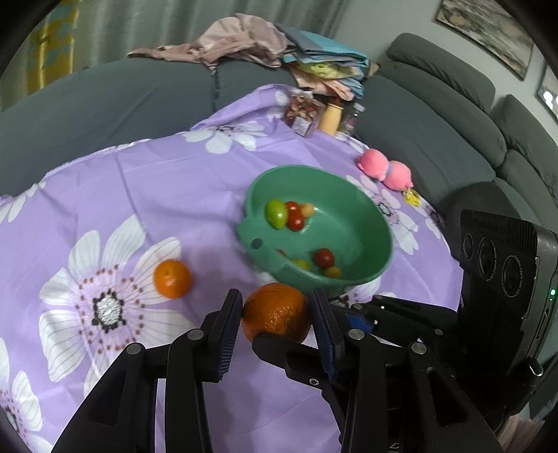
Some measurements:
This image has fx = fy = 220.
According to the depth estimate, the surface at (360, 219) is 34.2cm from the camera.
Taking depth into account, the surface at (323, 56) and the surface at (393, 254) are 60.0cm apart.
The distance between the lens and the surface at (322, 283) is 20.6cm.
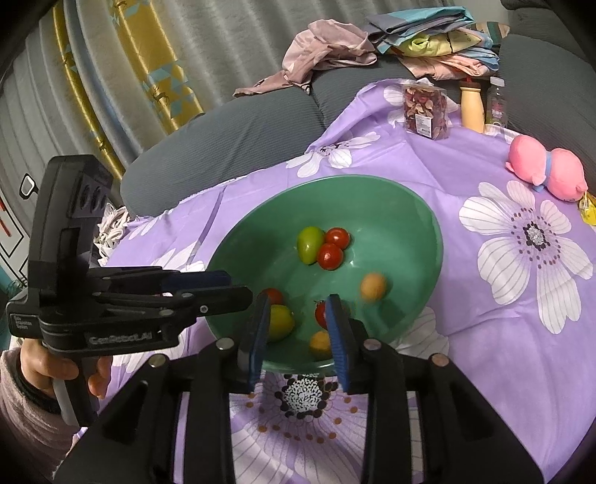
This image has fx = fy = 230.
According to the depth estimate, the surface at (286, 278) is 26.6cm from the camera.
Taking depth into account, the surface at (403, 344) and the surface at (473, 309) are 7.7cm apart.
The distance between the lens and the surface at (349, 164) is 40.8cm.
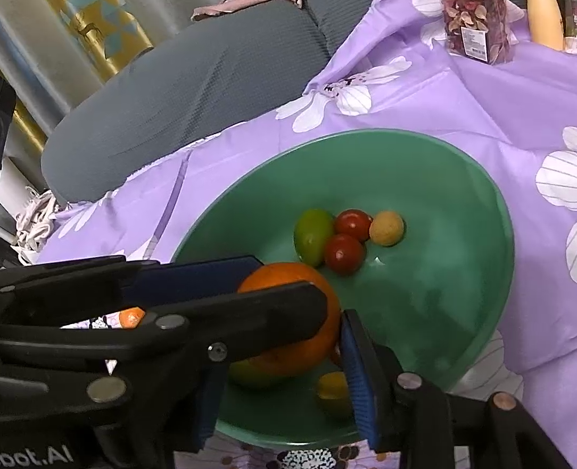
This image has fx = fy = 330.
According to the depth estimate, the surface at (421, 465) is 4.8cm from the camera.
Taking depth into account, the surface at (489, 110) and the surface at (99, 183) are 78.1cm apart.
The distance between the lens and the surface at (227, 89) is 56.1cm.
